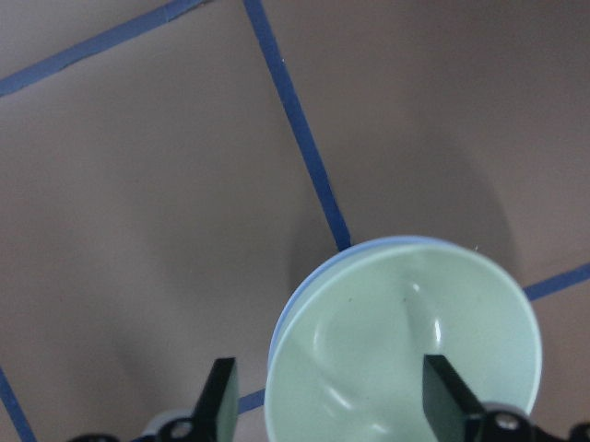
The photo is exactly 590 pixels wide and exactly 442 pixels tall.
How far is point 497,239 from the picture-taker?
264 millimetres

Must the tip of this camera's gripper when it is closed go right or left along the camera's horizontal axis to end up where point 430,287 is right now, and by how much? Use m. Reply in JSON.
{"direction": "right", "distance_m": 0.066}

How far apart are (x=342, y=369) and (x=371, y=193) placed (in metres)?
0.110

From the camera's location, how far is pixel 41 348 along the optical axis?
278 millimetres

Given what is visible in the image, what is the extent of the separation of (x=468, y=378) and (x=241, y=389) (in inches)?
7.00

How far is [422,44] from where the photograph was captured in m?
0.253

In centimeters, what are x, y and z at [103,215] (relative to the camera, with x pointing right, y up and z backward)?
(-12.1, 0.4, -26.8)

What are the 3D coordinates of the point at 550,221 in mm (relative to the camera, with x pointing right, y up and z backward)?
(156, 0, -263)

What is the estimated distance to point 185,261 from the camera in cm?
27.0

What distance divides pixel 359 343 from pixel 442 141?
13.3 centimetres

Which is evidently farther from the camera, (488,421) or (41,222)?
(41,222)

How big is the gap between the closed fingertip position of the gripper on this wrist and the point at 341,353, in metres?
0.106

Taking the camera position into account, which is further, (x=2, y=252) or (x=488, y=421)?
(x=2, y=252)

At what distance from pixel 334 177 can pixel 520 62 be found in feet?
0.423

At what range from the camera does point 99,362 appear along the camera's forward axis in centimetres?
27.8

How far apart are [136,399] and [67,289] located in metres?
0.084

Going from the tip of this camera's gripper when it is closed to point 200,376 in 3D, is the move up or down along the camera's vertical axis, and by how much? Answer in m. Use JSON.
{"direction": "down", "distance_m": 0.043}

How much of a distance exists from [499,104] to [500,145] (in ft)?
0.081

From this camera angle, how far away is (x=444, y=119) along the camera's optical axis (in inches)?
10.13

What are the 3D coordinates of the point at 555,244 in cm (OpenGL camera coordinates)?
(16.0, -1.4, -26.4)

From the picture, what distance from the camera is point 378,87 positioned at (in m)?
0.256

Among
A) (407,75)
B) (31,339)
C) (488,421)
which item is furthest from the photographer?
(31,339)

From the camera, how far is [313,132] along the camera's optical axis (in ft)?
0.853

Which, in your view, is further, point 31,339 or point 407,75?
point 31,339

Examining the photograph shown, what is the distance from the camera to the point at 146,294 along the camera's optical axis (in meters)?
0.272

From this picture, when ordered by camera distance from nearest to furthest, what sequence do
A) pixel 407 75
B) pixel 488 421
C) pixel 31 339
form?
pixel 488 421
pixel 407 75
pixel 31 339

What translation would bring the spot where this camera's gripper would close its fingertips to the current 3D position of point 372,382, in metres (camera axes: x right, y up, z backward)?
(0.035, -0.042, -0.104)
